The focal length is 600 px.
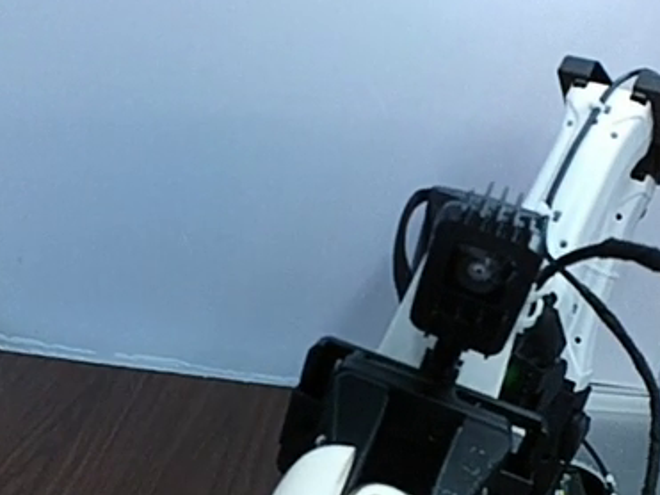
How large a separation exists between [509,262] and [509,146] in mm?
505

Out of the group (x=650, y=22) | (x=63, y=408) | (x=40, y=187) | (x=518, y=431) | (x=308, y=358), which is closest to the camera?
(x=518, y=431)

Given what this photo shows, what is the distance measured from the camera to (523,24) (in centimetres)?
59.9

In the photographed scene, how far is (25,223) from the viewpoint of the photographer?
753 millimetres

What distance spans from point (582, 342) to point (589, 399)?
0.300 metres

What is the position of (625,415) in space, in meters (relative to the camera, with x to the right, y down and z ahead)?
(0.378, 0.204, 0.677)

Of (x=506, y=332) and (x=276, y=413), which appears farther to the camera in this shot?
(x=276, y=413)

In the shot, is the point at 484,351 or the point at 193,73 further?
the point at 193,73

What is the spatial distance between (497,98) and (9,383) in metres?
0.684

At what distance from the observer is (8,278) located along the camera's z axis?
0.787 m

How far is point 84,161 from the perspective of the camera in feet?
2.337

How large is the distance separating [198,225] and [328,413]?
55.9 centimetres

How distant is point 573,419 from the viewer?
0.468 meters

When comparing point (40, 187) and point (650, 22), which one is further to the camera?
point (40, 187)

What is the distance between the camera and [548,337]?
0.336 meters

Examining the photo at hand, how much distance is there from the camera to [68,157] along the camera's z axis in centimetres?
71.3

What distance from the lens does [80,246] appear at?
0.754 meters

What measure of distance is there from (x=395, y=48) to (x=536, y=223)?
1.629 ft

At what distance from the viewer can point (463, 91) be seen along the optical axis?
63.4 cm

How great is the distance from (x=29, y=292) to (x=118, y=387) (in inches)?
8.91

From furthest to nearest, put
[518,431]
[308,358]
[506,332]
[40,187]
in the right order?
1. [40,187]
2. [308,358]
3. [518,431]
4. [506,332]

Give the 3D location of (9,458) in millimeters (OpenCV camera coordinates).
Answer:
(-349, 217, 554)

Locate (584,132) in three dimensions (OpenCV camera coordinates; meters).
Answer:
(0.175, -0.083, 0.387)
